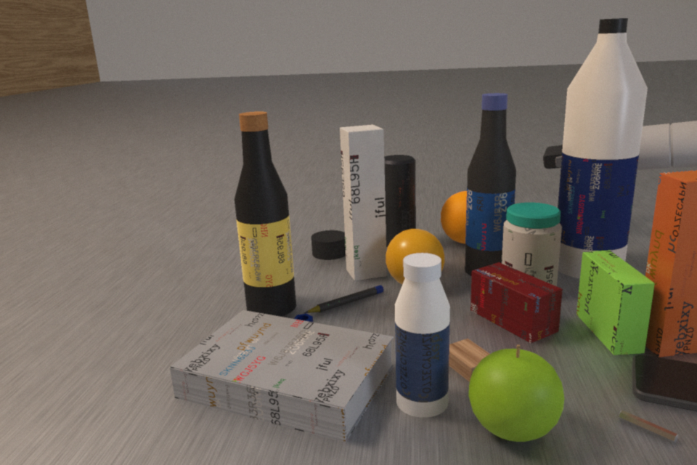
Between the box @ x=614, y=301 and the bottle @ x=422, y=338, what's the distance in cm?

22

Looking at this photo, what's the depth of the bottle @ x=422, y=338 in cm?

45

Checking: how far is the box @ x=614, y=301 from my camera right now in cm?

54

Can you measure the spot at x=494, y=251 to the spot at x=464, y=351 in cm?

21

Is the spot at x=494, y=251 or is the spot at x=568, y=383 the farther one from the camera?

spot at x=494, y=251

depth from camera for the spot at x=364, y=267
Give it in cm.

74

